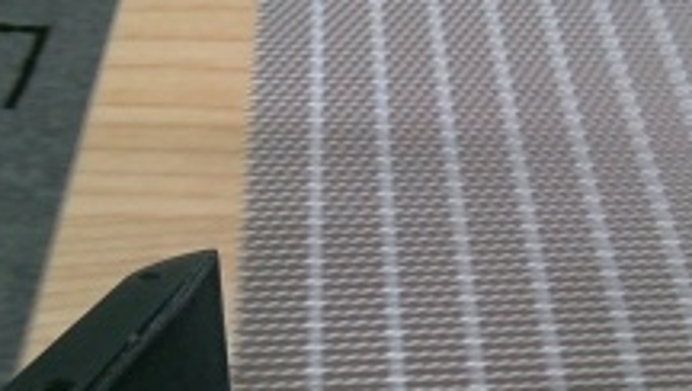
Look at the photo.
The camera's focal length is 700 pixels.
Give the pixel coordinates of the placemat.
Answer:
(587, 155)
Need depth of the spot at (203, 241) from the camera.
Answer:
Maybe 12.4 centimetres.
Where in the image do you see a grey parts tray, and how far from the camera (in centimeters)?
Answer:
I don't see a grey parts tray.
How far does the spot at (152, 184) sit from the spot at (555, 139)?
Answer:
I'd say 7.6 centimetres.
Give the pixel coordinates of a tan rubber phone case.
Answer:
I don't see any tan rubber phone case in this image.
